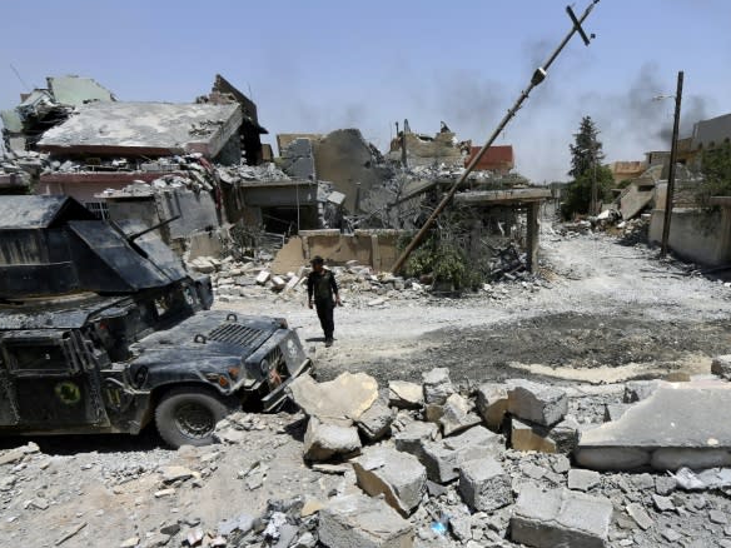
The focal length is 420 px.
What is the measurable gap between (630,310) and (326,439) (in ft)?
29.1

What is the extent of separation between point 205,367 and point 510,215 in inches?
434

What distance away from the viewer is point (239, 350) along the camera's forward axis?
16.0ft

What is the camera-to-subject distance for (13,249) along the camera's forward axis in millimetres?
4957

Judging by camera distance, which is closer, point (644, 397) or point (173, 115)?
point (644, 397)

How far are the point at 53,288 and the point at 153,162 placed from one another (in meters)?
15.2

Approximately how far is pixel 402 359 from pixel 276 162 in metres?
20.7

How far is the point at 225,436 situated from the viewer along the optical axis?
4435 millimetres

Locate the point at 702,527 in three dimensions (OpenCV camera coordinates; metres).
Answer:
(2.44, 1.83, 3.00)

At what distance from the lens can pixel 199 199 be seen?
1566 centimetres

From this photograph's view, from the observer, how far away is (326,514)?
10.0ft

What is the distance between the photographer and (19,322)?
4623mm

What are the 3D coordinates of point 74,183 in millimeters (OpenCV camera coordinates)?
(-11185, -3510, 16708)

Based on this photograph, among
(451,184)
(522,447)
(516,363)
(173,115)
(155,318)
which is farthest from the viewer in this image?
(173,115)

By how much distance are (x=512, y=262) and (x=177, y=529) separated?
470 inches

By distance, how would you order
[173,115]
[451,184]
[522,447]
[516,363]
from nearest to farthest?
[522,447] → [516,363] → [451,184] → [173,115]

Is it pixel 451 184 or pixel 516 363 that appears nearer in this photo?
pixel 516 363

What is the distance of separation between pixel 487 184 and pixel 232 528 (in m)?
12.0

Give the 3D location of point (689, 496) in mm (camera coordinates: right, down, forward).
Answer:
(2499, 1712, 3199)

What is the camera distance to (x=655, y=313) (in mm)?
9530

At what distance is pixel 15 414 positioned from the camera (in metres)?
4.82

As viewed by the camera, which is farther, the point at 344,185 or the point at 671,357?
the point at 344,185

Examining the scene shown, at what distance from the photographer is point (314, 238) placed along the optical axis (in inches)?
527
